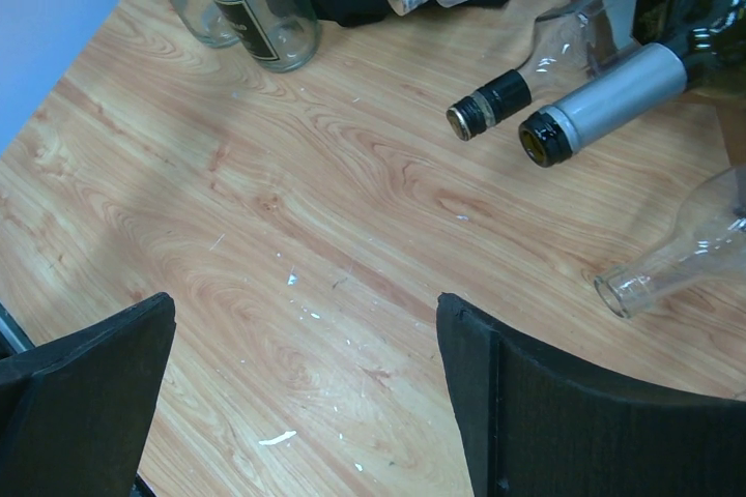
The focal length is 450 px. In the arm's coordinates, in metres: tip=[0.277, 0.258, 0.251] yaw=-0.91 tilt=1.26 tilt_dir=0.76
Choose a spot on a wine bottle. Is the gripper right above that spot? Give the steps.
Wine bottle: pixel (703, 57)
Where the gripper would land: (403, 373)
Offset right in the image ≈ 0.168 m
Offset up in the image ≈ 0.117 m
Image right, in the arm's axes = (cos(yaw), sin(yaw)) = (cos(-0.91), sin(-0.91)) = (0.614, -0.790)
Image up, in the arm's axes = (-sin(yaw), cos(yaw)) = (0.790, 0.614)
Move = offset right × image right + offset up × image up = 0.168 × (0.614, -0.790) + 0.117 × (0.790, 0.614) = (0.196, -0.061) m
Target = tip + move = (0.277, 0.258) + (0.196, -0.061) = (0.473, 0.197) m
Length of the move = √(0.196² + (-0.061)²) = 0.205 m
Lined up (within 0.02 m)? 0.205 ≥ 0.02, so no
